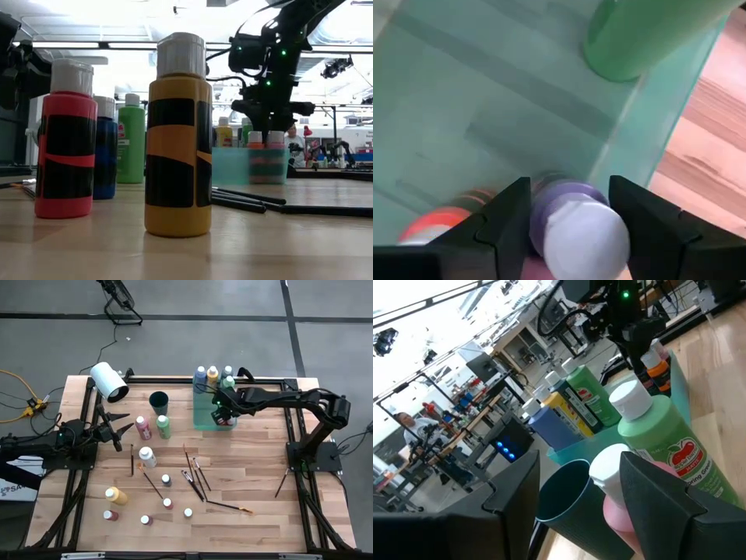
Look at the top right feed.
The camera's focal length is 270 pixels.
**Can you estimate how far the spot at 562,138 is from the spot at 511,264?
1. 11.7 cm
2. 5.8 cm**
1. 11.7 cm

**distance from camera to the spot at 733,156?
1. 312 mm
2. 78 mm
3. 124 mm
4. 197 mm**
4. 197 mm

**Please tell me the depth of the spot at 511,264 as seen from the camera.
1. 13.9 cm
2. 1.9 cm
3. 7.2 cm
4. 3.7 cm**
3. 7.2 cm

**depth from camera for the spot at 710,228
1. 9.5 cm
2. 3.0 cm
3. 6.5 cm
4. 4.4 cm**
3. 6.5 cm

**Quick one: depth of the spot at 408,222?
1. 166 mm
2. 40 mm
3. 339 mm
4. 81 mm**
1. 166 mm

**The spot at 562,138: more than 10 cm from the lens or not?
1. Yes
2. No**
1. Yes

